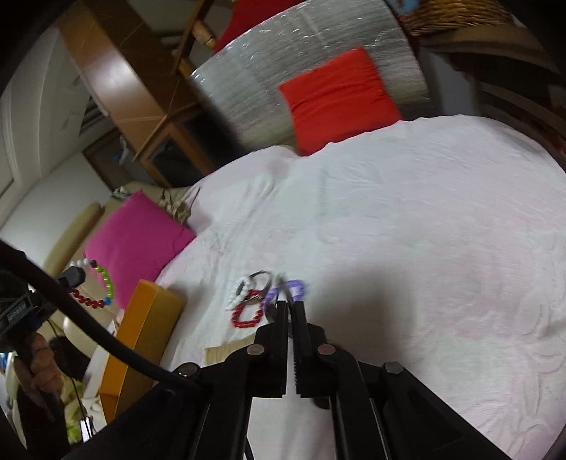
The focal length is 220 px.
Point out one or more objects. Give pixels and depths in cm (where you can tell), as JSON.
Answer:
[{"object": "purple bead bracelet", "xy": [296, 287]}, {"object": "pink cushion", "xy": [138, 244], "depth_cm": 61.3}]

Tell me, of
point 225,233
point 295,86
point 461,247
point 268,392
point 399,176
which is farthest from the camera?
point 295,86

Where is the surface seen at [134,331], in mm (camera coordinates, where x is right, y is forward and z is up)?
(-403, 444, -218)

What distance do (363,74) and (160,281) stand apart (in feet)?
3.267

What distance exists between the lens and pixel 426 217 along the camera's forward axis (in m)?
0.237

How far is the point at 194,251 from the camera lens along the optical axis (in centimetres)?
58.1

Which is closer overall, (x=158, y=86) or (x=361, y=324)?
(x=361, y=324)

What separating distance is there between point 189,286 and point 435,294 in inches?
17.97

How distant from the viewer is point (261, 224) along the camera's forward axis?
0.455 m

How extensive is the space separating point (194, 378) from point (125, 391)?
392 mm

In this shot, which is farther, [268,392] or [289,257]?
[289,257]

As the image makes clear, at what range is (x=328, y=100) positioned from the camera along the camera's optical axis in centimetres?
64.9

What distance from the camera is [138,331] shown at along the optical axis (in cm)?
45.2

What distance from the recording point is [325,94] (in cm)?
65.1

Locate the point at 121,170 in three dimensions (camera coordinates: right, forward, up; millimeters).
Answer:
(-3629, 3540, 1731)

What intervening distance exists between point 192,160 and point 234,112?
1.044 ft

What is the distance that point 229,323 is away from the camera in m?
0.302

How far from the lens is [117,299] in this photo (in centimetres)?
56.6
